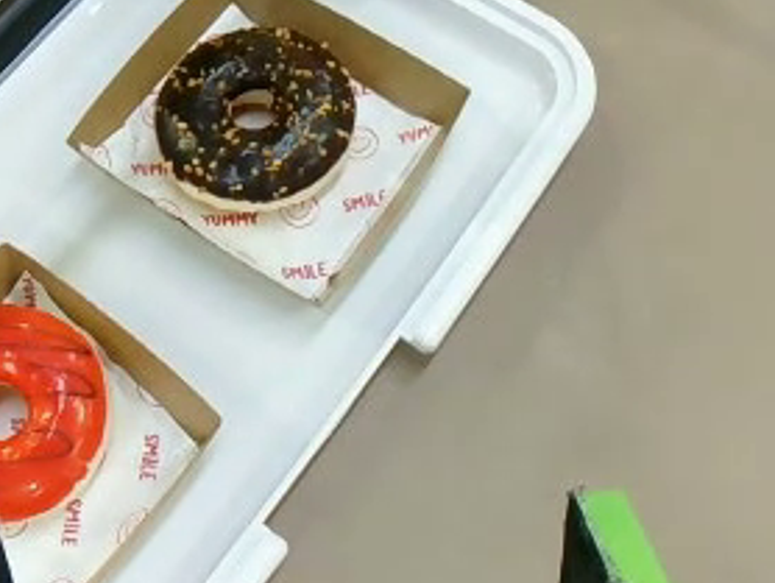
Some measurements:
Q: Estimate the sprinkled donut at (274, 73)'s real width, not how big it looks in the image.
A: 4.4 centimeters
B: 9.0 centimeters
A: B
Q: Range to the sprinkled donut at (274, 73)?
A: 24.5 centimeters
B: 46.7 centimeters
A: B
